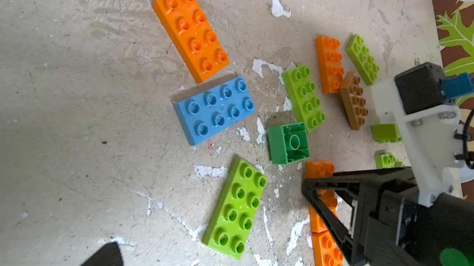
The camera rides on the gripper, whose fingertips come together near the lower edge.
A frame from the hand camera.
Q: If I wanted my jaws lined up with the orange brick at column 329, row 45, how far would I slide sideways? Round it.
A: 0.09 m right
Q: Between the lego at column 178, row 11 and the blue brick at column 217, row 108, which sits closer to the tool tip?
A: the blue brick
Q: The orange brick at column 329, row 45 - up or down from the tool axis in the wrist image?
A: up
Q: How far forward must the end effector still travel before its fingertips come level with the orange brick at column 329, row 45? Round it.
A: roughly 0.24 m
